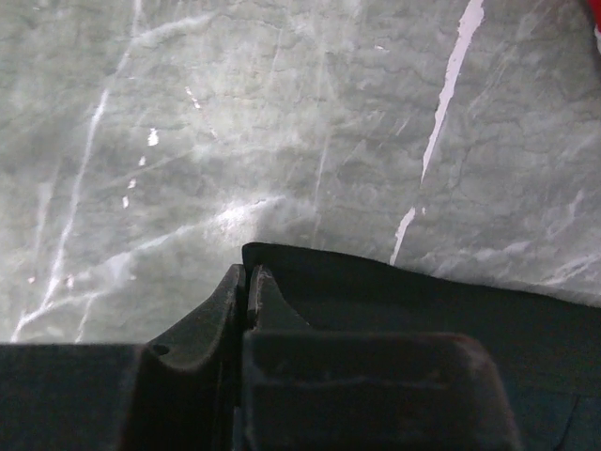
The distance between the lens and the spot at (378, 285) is 166 mm.
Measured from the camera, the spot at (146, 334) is 188 mm away.
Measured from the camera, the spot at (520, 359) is 169 mm away.
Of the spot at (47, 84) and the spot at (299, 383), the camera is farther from the spot at (47, 84).
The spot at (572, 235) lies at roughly 154 mm from the camera.
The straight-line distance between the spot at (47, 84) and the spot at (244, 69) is 78 mm.
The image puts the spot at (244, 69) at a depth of 141 mm.
